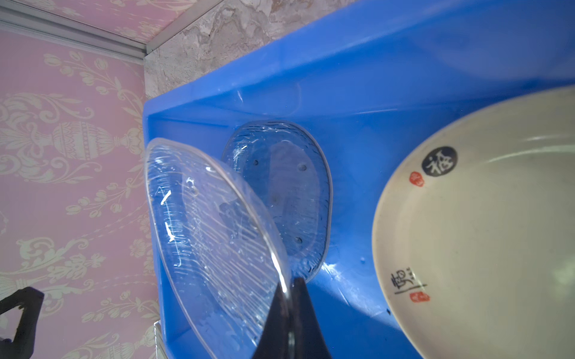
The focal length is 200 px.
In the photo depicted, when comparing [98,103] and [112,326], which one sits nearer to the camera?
[98,103]

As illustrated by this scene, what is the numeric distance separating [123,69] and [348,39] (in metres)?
0.634

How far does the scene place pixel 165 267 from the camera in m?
0.202

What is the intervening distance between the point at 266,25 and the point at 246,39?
0.115 feet

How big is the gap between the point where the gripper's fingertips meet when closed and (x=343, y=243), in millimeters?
87

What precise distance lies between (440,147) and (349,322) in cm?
14.8

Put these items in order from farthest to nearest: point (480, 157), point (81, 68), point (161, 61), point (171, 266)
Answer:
point (81, 68), point (161, 61), point (171, 266), point (480, 157)

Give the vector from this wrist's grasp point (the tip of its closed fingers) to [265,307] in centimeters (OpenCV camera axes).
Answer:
(-1.5, 3.4, 4.2)

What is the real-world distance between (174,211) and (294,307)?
0.159 m

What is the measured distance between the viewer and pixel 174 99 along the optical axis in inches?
5.56

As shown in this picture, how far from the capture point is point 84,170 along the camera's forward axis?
463 mm

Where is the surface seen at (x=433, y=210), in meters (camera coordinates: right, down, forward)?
(0.086, 0.020, 0.121)

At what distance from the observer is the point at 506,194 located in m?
0.102

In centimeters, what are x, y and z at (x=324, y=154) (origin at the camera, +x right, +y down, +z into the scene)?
(2.9, -1.6, 17.0)

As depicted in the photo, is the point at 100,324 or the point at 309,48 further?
the point at 100,324

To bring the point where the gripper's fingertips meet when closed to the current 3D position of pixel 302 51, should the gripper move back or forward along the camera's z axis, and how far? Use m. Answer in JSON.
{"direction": "back", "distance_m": 0.023}

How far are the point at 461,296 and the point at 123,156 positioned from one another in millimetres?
664

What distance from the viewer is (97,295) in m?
0.510

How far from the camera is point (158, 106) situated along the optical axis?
0.162 meters

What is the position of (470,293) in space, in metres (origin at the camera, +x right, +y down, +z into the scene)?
(0.102, 0.062, 0.113)

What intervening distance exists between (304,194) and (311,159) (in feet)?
0.097

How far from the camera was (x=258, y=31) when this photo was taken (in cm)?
21.7

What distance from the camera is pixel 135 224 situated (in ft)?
1.808

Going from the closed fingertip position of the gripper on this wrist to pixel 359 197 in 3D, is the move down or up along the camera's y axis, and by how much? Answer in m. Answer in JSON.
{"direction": "up", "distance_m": 0.034}

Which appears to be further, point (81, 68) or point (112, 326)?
point (112, 326)

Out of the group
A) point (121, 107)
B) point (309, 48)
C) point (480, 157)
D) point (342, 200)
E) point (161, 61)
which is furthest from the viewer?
point (121, 107)

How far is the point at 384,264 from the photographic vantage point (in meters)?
0.131
